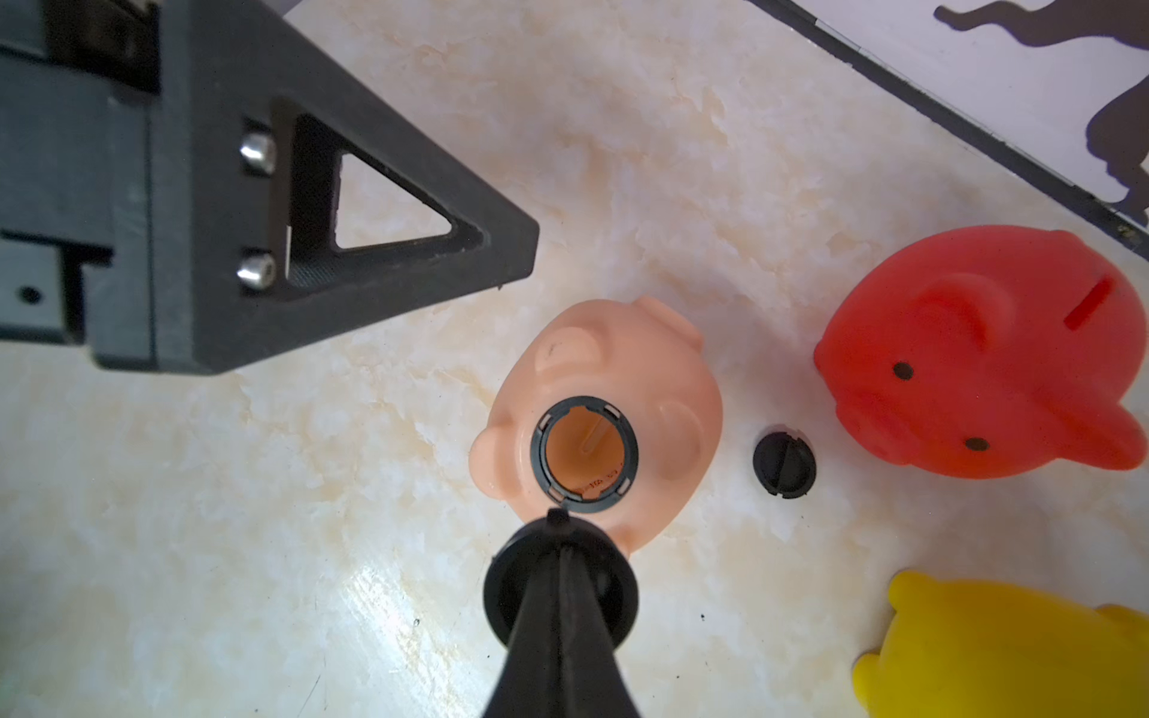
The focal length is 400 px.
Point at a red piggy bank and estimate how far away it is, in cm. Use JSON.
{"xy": [979, 355], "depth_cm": 16.0}
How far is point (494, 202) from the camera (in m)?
0.105
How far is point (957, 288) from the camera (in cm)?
16.4
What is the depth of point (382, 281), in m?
0.094
